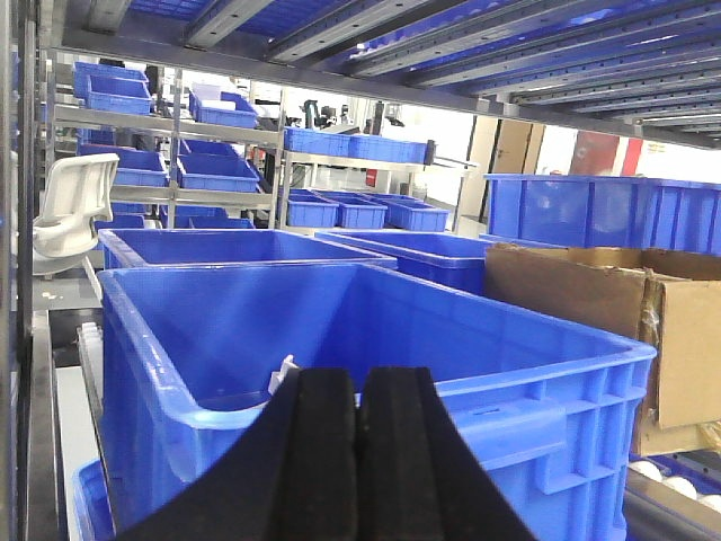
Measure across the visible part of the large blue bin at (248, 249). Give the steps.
Actual span ≈ 38.3 cm
Endpoints: (104, 249), (358, 249)
Apparent span = 358 - 104 = 254 px
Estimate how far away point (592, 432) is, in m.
0.351
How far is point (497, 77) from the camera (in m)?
1.185
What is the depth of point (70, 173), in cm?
206.1
